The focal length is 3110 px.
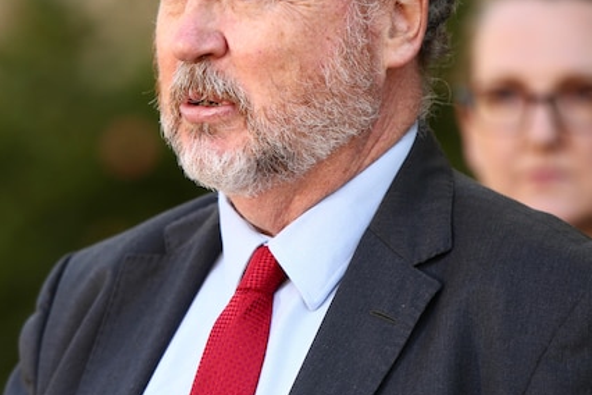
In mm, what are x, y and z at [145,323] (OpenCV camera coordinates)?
(-241, 201, 4968)

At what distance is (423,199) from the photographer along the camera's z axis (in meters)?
4.67

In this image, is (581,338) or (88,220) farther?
(88,220)

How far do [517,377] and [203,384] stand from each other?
0.64 m

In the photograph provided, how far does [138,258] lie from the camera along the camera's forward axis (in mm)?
5196

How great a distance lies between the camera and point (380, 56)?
475cm

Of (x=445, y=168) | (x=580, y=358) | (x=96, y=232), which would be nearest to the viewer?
(x=580, y=358)

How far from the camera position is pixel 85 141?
11821 millimetres

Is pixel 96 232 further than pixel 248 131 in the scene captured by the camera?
Yes

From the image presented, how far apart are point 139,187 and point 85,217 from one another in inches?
13.7

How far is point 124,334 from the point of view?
499 cm

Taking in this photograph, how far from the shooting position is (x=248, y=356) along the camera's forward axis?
454 cm

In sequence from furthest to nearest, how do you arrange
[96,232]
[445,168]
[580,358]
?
[96,232]
[445,168]
[580,358]

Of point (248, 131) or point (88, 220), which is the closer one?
point (248, 131)

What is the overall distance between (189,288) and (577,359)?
1.09 m

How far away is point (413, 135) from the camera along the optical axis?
16.0 feet

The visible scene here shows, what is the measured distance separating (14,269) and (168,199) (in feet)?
2.72

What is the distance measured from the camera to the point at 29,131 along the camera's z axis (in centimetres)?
1232

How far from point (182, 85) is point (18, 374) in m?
0.89

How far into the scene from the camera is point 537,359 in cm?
408

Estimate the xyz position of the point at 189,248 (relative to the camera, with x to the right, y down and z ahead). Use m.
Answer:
(-0.18, 0.08, 5.13)

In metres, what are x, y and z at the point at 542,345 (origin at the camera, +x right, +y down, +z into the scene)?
(0.32, 0.19, 4.08)

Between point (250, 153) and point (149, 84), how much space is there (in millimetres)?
7152
